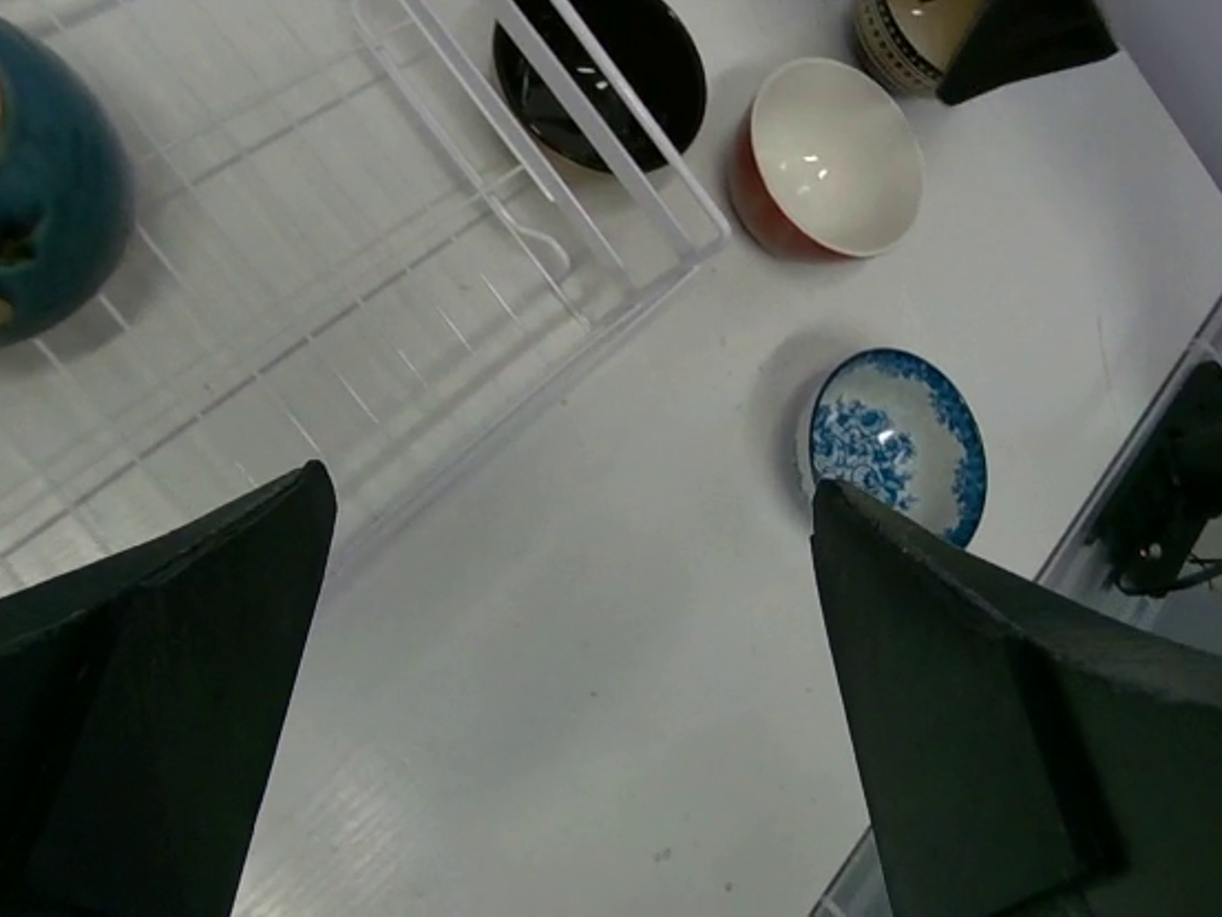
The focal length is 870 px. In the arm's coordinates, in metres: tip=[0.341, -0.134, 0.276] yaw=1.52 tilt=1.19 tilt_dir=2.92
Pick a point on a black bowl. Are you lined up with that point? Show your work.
Black bowl: pixel (639, 32)
Spot straight below the gripper: (363, 579)
Gap right in the picture ≈ 0.109 m
Gap up in the picture ≈ 0.283 m
Picture right, in the arm's axes = (cos(yaw), sin(yaw)) = (cos(1.52), sin(1.52)) = (0.051, 0.999)
Picture up, in the arm's axes = (-sin(yaw), cos(yaw)) = (-0.999, 0.051)
Move = gap right * picture right + gap up * picture up = 0.109 * (0.051, 0.999) + 0.283 * (-0.999, 0.051) = (-0.277, 0.123) m
Goal = tip + move = (0.341, -0.134) + (-0.277, 0.123) = (0.064, -0.011) m
Distance to move = sqrt((-0.277)^2 + 0.123^2) = 0.303 m
Lined up (within 0.02 m)? 0.303 >= 0.02, so no
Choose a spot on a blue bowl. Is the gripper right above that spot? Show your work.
Blue bowl: pixel (16, 186)
Spot straight below the gripper: (363, 579)
Gap right in the picture ≈ -0.130 m
Gap up in the picture ≈ 0.108 m
Picture right, in the arm's axes = (cos(yaw), sin(yaw)) = (cos(1.52), sin(1.52)) = (0.051, 0.999)
Picture up, in the arm's axes = (-sin(yaw), cos(yaw)) = (-0.999, 0.051)
Move = gap right * picture right + gap up * picture up = -0.130 * (0.051, 0.999) + 0.108 * (-0.999, 0.051) = (-0.115, -0.124) m
Goal = tip + move = (0.341, -0.134) + (-0.115, -0.124) = (0.226, -0.258) m
Distance to move = sqrt((-0.115)^2 + (-0.124)^2) = 0.169 m
Lined up (within 0.02 m)? 0.169 >= 0.02, so no
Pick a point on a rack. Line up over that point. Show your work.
Rack: pixel (365, 281)
Spot straight below the gripper: (363, 579)
Gap right in the picture ≈ -0.012 m
Gap up in the picture ≈ 0.139 m
Picture right, in the arm's axes = (cos(yaw), sin(yaw)) = (cos(1.52), sin(1.52)) = (0.051, 0.999)
Picture up, in the arm's axes = (-sin(yaw), cos(yaw)) = (-0.999, 0.051)
Move = gap right * picture right + gap up * picture up = -0.012 * (0.051, 0.999) + 0.139 * (-0.999, 0.051) = (-0.139, -0.005) m
Goal = tip + move = (0.341, -0.134) + (-0.139, -0.005) = (0.202, -0.139) m
Distance to move = sqrt((-0.139)^2 + (-0.005)^2) = 0.139 m
Already lined up (within 0.02 m)? 0.139 >= 0.02, so no
